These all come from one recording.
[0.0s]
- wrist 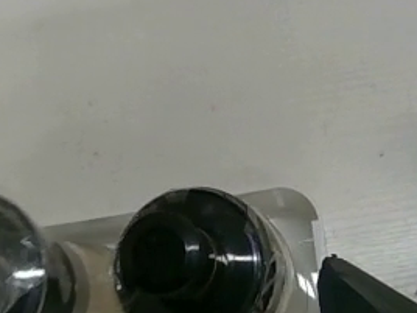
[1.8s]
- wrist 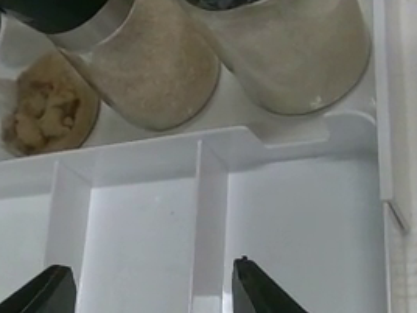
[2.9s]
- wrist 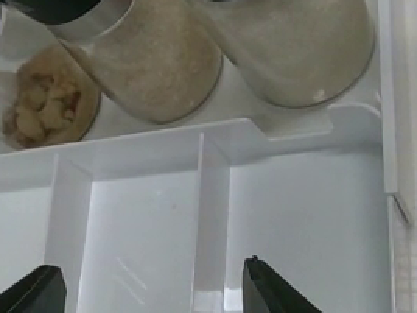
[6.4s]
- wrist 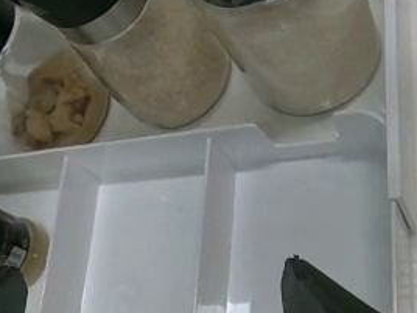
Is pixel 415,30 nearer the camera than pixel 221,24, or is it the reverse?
pixel 221,24
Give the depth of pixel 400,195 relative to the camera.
22.5 cm
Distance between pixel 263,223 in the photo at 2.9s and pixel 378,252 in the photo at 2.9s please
5.3 cm
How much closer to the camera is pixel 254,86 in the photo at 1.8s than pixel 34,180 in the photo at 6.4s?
5.5 cm
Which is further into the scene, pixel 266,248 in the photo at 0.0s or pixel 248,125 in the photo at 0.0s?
pixel 248,125 in the photo at 0.0s
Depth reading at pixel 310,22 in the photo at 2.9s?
24.2 cm
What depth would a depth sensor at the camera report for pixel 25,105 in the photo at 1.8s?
32.5 cm
